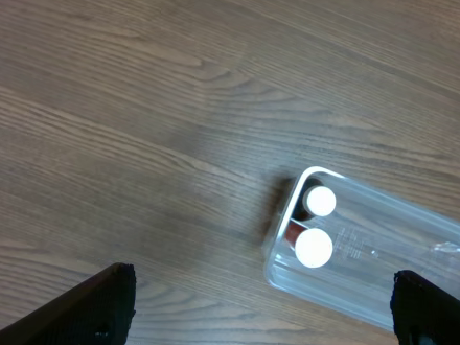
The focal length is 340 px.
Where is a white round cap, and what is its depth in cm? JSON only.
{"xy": [314, 247], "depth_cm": 30.1}
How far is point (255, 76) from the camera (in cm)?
44.7
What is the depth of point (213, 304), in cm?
42.1
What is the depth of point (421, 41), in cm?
48.9
